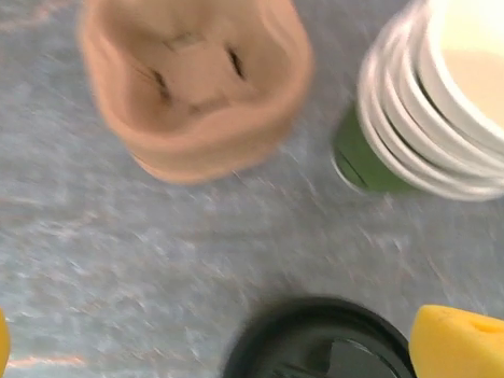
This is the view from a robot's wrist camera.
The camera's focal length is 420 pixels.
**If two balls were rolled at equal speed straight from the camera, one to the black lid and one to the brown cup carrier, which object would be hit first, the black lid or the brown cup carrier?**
the black lid

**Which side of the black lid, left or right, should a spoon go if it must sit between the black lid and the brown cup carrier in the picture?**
left

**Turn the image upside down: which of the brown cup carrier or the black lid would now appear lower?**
the brown cup carrier

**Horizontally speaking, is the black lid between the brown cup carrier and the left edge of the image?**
no

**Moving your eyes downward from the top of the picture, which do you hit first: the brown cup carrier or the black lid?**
the brown cup carrier

